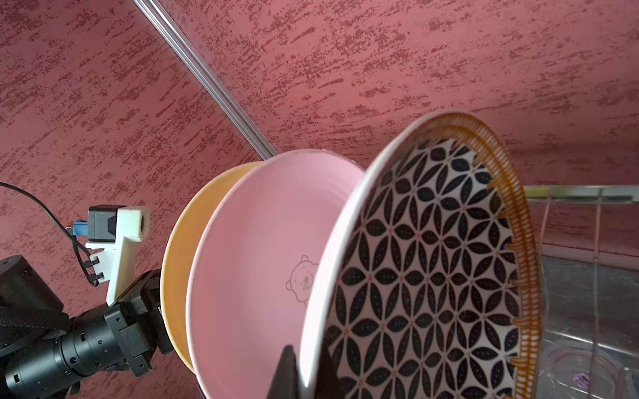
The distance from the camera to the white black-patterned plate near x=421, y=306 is 14.8 cm.
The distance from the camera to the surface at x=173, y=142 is 67.2 cm.
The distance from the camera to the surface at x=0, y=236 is 47.8 cm.
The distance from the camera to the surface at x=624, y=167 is 35.5 cm.
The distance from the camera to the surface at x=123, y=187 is 60.5 cm.
